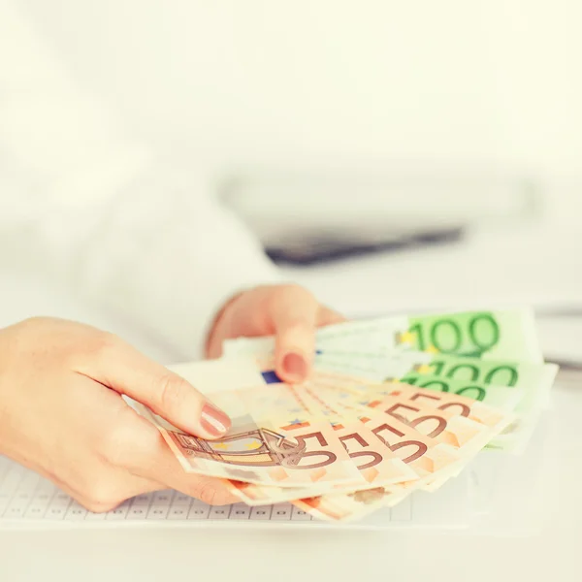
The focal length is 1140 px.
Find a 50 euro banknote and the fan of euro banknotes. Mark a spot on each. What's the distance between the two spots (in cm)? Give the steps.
50 euro banknote: pixel (264, 449), depth: about 46.3 cm
Fan of euro banknotes: pixel (371, 410), depth: about 49.4 cm
Difference in the image plane: about 4.7 cm
Depth difference = 49.4 - 46.3 = 3.1 cm
Straight-line distance = sqrt(difference in the image plane^2 + depth difference^2) = sqrt(4.7^2 + 3.1^2) = 5.6 cm
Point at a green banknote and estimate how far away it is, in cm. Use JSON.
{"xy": [422, 335], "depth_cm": 55.9}
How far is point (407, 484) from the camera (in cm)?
43.4
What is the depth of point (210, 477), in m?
0.450
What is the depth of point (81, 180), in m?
0.733
